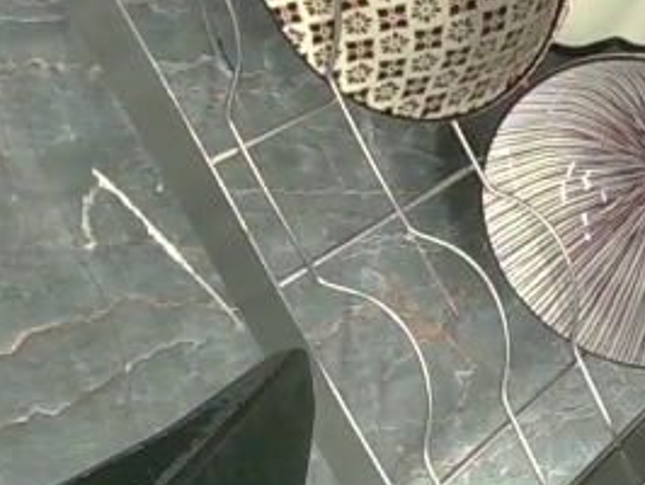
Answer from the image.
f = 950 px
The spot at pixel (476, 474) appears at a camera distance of 0.36 meters.
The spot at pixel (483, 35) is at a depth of 0.29 meters.
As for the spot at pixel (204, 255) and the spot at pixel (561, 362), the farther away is the spot at pixel (561, 362).
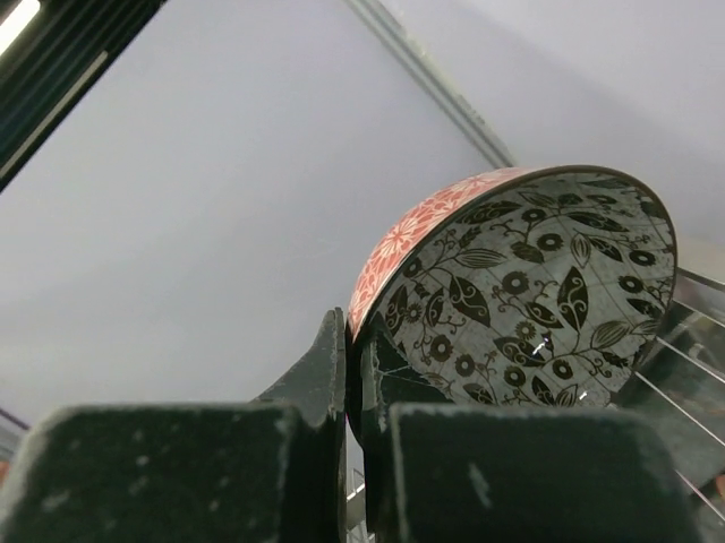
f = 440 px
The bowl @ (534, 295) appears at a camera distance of 0.18 meters.
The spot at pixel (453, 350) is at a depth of 0.18 meters.
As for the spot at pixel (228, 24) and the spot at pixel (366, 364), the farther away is the spot at pixel (228, 24).
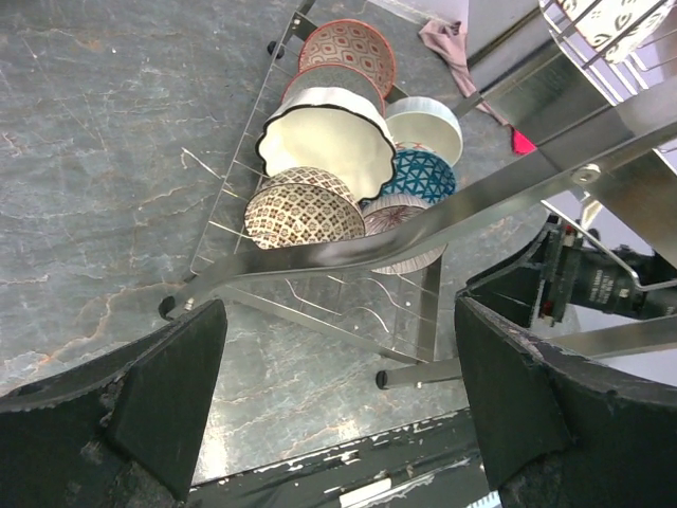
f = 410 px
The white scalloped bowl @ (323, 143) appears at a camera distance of 0.42 meters.
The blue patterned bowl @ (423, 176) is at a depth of 0.48 meters.
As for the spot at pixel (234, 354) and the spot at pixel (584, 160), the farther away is the spot at pixel (234, 354).
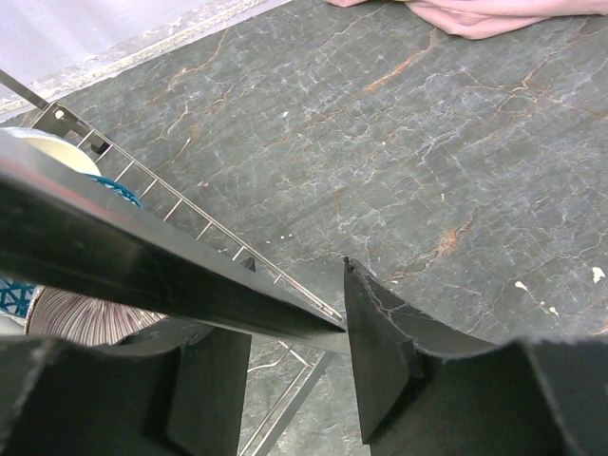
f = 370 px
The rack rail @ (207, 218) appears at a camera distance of 0.35 meters.
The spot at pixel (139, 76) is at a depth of 0.46 meters.
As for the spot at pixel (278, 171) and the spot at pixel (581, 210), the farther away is the spot at pixel (278, 171).
